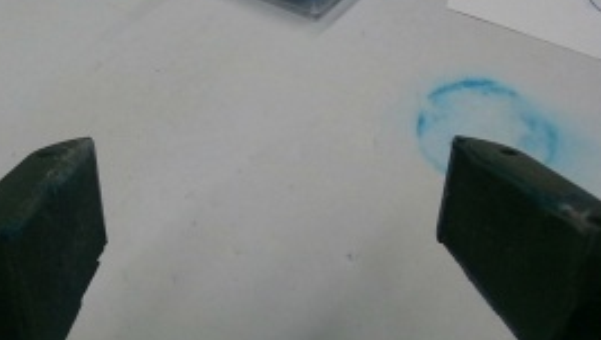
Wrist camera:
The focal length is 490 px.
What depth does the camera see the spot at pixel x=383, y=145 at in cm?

18.0 cm.

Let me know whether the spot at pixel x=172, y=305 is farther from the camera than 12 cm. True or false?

True.

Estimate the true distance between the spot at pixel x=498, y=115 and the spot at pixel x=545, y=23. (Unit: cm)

5.5 cm.

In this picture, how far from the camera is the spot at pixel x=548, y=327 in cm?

8.2 cm.

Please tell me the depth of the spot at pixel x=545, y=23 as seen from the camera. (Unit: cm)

21.1 cm.

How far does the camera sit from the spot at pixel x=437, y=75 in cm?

19.9 cm.

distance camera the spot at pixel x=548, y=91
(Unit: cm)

18.9 cm.

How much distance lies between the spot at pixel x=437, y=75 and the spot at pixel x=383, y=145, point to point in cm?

4.1 cm.

